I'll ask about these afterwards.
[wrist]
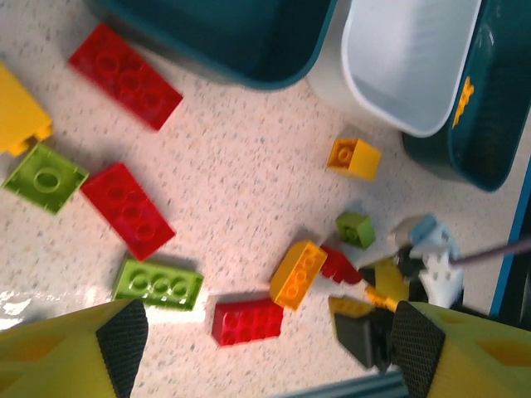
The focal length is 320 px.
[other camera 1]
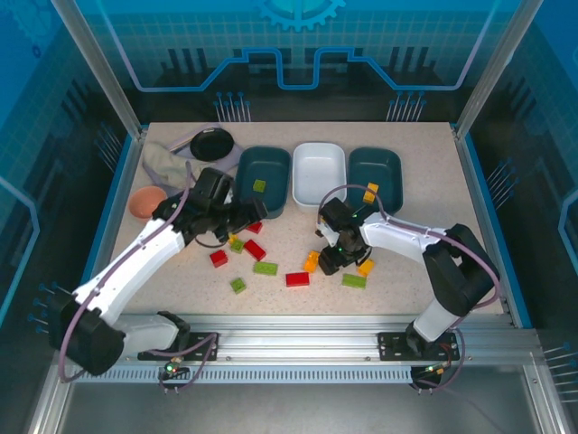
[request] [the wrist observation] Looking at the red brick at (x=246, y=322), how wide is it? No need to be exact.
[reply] 34 mm.
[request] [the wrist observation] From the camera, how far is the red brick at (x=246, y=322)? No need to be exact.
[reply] 283 mm.
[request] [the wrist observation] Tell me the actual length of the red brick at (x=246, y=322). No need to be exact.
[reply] 66 mm.
